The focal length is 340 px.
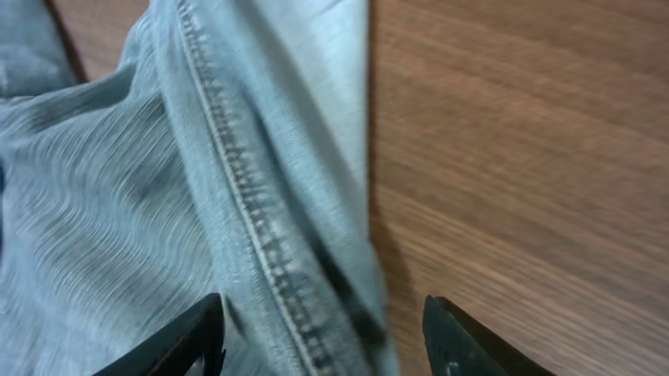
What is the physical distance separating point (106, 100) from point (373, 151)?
14.5 cm

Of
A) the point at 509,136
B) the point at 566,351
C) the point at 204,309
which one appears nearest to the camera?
the point at 204,309

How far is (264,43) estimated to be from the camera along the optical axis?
0.17 m

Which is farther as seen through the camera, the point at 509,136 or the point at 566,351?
the point at 509,136

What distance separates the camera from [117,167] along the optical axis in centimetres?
16.4

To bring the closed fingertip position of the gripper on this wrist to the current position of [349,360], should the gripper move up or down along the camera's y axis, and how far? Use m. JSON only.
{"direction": "down", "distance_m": 0.034}

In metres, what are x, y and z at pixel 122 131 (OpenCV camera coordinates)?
(-0.105, -0.028, 0.170)

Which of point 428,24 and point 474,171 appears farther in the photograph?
point 428,24

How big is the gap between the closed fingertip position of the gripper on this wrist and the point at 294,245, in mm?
54

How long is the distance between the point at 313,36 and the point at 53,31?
15.8cm

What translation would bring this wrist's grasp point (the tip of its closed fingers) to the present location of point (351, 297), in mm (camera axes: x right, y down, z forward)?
(9, 11, 45)

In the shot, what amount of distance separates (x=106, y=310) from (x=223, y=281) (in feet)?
0.18

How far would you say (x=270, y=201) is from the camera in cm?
15.1

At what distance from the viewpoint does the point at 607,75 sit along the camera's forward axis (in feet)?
0.49

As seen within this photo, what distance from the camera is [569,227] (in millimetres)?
136

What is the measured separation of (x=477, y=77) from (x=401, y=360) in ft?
0.42

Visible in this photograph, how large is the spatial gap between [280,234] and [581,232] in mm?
123

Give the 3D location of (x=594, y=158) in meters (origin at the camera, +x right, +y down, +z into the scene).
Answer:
(0.111, -0.012, 0.141)

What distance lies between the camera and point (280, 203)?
151 mm

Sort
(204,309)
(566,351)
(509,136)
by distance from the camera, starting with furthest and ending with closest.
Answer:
(509,136), (566,351), (204,309)

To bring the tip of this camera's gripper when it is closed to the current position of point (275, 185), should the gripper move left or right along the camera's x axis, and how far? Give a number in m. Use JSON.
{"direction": "left", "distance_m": 0.025}

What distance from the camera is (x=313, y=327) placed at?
5.38 inches

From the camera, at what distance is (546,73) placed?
153mm

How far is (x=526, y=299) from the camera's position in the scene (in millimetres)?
132

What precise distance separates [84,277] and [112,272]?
0.045 ft

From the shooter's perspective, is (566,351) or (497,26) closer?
(566,351)

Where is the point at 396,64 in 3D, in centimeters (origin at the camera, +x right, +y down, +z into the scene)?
(3.2, -6.0, 16.4)
